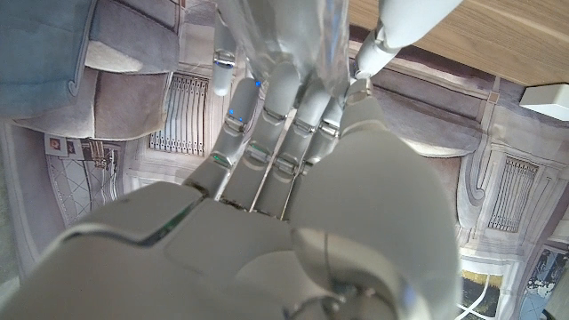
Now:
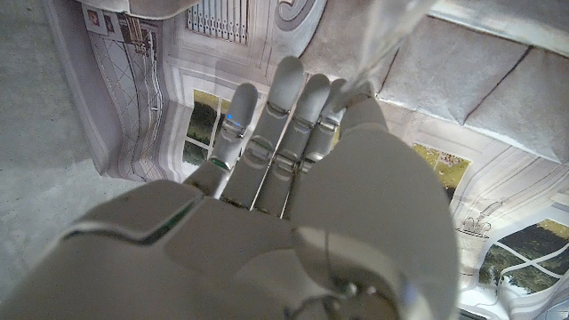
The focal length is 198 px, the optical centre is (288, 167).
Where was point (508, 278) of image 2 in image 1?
out of view
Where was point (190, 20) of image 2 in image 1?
[153, 142]
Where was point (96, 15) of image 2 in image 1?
[58, 142]
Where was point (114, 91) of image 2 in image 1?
[64, 203]
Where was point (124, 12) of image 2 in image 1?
[89, 138]
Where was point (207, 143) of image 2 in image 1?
hidden
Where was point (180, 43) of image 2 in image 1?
[142, 158]
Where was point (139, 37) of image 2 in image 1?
[100, 155]
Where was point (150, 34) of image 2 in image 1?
[112, 151]
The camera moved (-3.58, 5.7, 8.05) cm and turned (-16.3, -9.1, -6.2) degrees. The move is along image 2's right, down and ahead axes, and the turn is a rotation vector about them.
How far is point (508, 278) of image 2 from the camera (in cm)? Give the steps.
In image 1: out of view, so can't triangulate
Depth by eye ≈ 56.0 cm
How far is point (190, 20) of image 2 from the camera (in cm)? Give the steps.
In image 1: (153, 142)
Lens distortion: small, but non-square pixels can throw off triangulation
Depth by eye ≈ 43.2 cm
